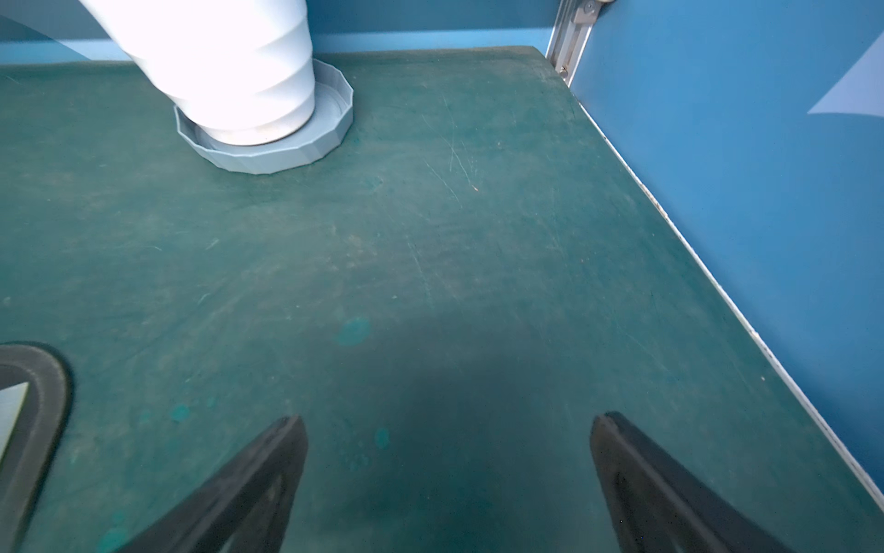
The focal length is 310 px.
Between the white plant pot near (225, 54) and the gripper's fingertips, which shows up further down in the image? The gripper's fingertips.
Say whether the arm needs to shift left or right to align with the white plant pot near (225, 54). Left.
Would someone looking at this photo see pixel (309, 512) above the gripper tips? No.
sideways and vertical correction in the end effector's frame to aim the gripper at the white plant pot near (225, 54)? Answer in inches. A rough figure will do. Left by 5 in and up by 4 in.
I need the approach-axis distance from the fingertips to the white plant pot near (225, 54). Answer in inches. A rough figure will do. 6 in.
